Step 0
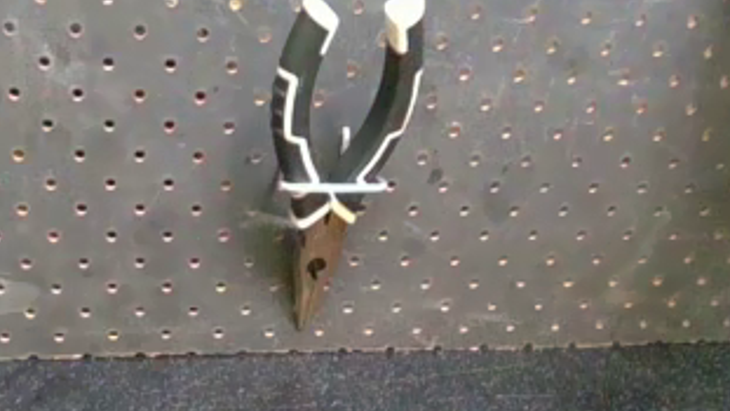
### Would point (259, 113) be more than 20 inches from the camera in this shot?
no

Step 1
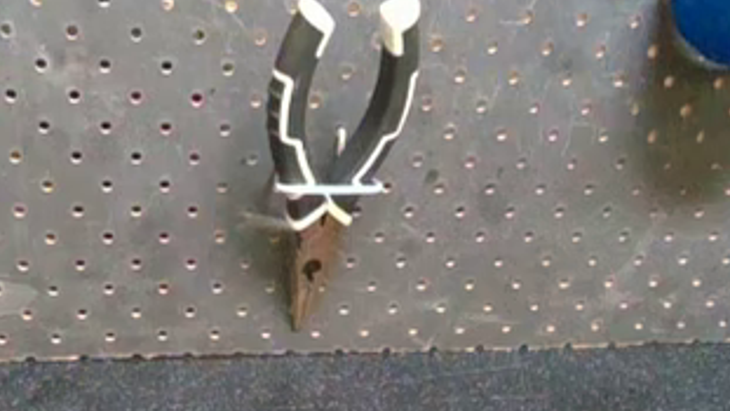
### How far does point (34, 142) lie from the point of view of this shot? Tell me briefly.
It's 12.2 inches away.

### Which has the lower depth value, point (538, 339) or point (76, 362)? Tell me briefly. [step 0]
Point (76, 362) is the nearer one.

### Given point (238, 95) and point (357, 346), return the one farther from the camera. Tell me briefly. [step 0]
It's point (357, 346).

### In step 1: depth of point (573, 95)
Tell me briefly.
Estimated at 14.9 inches.

